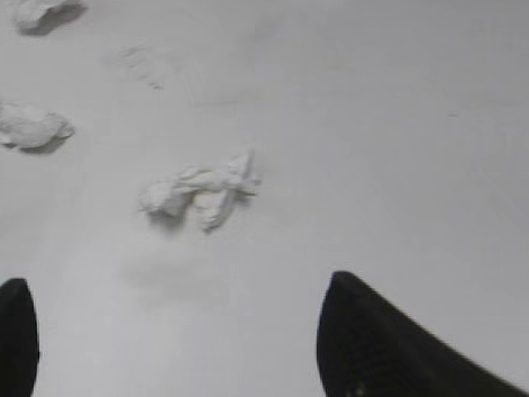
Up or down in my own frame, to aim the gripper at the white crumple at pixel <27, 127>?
down
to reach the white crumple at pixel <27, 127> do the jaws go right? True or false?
false
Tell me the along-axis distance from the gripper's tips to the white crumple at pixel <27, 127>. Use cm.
28.9
